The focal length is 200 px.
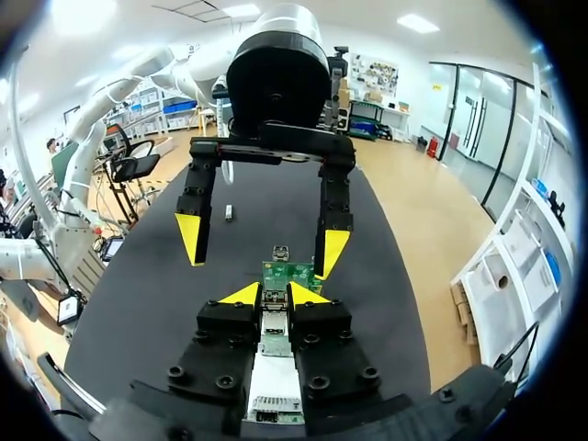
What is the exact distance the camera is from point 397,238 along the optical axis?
139.5cm

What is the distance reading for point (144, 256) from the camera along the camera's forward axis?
0.36 m

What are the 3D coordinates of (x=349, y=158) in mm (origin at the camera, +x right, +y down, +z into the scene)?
(54, -45, 145)

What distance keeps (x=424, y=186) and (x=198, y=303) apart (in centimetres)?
276.4

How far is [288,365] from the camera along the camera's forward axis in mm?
211

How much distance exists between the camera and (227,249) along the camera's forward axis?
0.39 metres

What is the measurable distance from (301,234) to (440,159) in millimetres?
4312

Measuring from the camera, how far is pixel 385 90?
3069 millimetres

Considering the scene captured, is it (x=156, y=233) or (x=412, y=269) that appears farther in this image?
(x=412, y=269)

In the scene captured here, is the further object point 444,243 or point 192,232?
point 444,243

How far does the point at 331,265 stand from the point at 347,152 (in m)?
0.09

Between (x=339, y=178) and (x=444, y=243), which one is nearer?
(x=339, y=178)

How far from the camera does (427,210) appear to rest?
1674 millimetres

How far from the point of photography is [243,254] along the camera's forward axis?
1.245 ft

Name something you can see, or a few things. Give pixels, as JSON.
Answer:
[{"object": "small silver optical module", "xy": [274, 329]}]

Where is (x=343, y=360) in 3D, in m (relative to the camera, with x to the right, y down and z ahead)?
(0.021, 0.052, 0.052)

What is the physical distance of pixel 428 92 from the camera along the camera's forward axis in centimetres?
276.6

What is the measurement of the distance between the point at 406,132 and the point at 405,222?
3227 millimetres
